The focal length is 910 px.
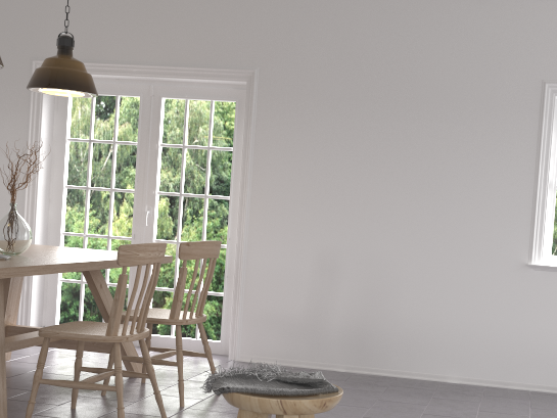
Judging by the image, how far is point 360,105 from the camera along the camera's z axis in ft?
20.8

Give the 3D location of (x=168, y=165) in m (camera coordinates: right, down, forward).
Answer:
(-0.82, -0.33, 6.94)

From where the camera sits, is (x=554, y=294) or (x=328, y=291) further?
(x=328, y=291)

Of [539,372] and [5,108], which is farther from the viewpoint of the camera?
[5,108]

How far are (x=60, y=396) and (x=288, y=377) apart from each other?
2.23 meters

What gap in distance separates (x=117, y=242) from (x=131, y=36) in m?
1.54

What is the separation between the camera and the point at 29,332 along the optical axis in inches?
231

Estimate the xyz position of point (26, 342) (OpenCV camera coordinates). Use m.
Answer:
(-1.43, 0.77, 5.30)

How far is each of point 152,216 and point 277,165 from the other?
1105 mm

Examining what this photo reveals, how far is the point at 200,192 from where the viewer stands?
22.5 ft

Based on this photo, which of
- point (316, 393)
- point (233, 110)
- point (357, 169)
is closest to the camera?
point (316, 393)

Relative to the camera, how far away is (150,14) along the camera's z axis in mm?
6774

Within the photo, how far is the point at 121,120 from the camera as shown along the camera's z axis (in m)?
7.06

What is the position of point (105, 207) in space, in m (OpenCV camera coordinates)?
(-1.30, 0.00, 7.07)

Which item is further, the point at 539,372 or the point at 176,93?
the point at 176,93

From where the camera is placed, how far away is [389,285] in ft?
20.5

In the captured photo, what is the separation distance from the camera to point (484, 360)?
6.05 meters

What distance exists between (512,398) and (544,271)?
2.94 feet

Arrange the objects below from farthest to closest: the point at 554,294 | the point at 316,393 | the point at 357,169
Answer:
the point at 357,169 > the point at 554,294 > the point at 316,393

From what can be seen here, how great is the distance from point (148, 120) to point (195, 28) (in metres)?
0.79

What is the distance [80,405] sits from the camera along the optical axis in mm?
4861

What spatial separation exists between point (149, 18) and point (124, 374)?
3066 millimetres

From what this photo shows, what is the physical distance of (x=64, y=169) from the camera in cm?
715
